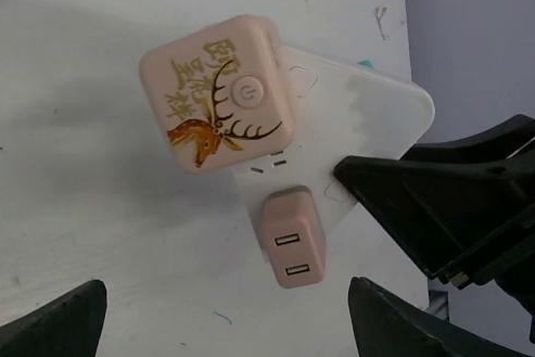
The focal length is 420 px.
The lateral move that lines the hand up with the small pink USB plug at pixel (292,238) is 2.9 cm right.
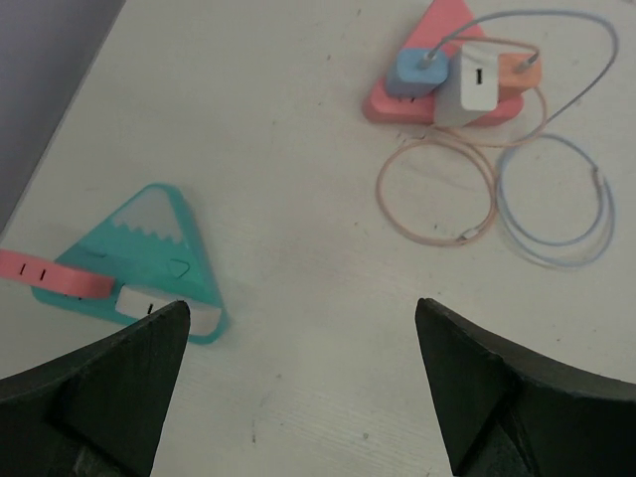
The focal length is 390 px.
The lateral move that lines the hand up with the blue plug at pixel (417,73) is 8.5 cm right.
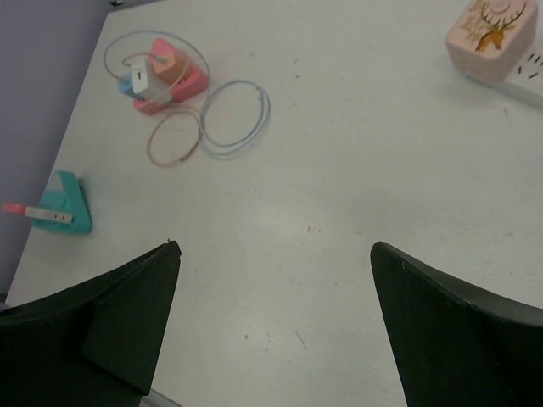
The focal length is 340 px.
The lateral move that lines the hand up with the white power strip at pixel (530,80) is 24.9 cm right.
